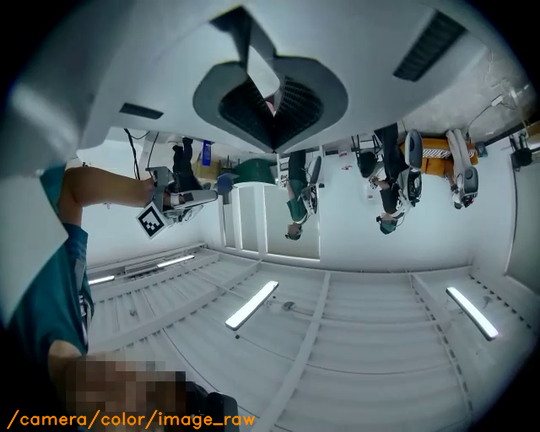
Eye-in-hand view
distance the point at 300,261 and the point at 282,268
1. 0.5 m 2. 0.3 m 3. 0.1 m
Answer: 1. 0.5 m
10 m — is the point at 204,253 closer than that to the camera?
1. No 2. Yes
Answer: 2. Yes
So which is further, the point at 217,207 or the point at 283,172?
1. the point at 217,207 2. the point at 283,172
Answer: 1. the point at 217,207
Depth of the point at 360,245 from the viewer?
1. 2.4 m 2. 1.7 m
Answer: 1. 2.4 m
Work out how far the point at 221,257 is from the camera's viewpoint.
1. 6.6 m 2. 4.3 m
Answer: 2. 4.3 m
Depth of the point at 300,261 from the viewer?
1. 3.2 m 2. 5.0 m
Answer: 1. 3.2 m
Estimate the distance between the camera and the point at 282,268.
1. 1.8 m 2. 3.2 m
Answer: 2. 3.2 m
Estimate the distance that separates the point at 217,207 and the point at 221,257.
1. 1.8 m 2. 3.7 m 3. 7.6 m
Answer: 1. 1.8 m
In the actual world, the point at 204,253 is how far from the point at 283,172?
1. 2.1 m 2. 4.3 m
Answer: 2. 4.3 m
